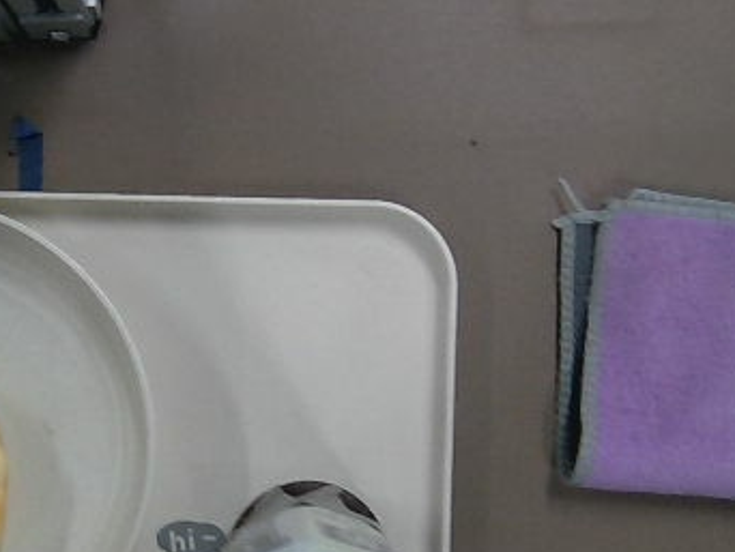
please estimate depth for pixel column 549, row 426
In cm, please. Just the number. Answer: 41.5
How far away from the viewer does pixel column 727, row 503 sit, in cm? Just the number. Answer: 41.7
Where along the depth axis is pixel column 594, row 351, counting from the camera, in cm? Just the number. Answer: 41.1
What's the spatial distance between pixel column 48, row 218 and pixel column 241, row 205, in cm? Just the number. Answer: 8.2
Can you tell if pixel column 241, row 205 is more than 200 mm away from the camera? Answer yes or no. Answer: Yes
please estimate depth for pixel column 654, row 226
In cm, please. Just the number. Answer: 41.8
